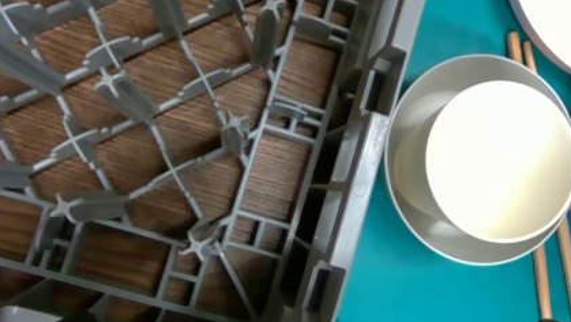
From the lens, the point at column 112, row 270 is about 26.1 centimeters away.
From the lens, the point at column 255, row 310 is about 26.0 centimeters away.
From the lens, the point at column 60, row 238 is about 24.8 centimeters away.
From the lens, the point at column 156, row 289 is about 26.1 centimeters away.
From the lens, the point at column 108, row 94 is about 18.4 centimeters away.
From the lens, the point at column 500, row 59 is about 24.1 centimeters away.
